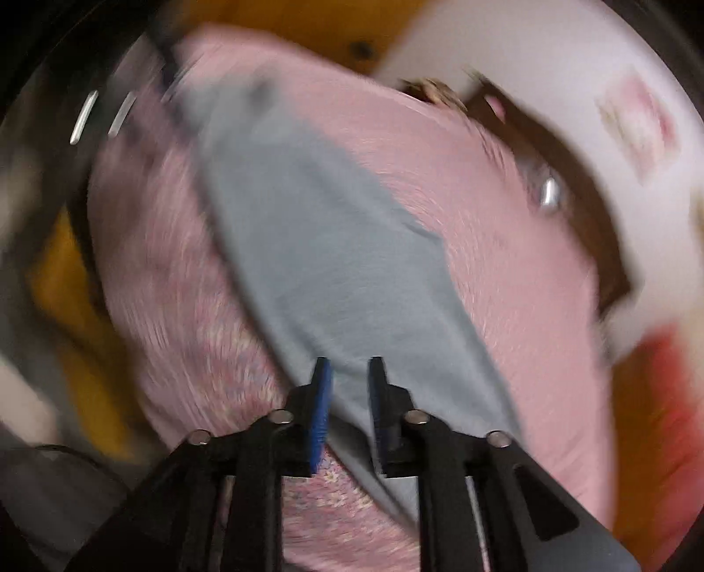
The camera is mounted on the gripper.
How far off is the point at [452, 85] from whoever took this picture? approximately 1.70 meters
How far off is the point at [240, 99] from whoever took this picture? approximately 0.29 meters
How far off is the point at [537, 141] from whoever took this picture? approximately 1.45 meters
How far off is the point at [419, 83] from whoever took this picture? approximately 1.51 meters
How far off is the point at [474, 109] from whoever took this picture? approximately 1.67 meters
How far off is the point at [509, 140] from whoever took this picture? approximately 1.59 meters
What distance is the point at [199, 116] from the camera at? approximately 0.23 meters
